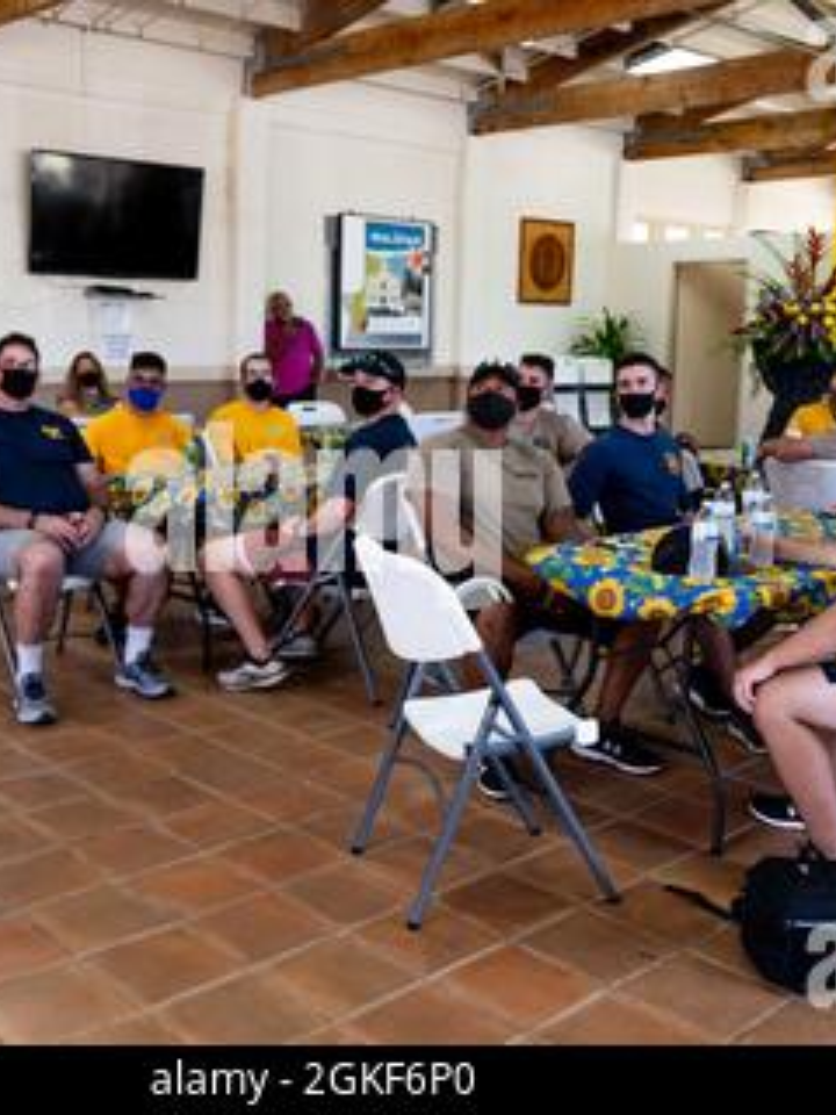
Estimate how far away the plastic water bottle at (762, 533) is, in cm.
295.9
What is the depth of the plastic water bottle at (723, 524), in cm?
296.9
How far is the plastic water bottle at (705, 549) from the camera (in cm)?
281.8
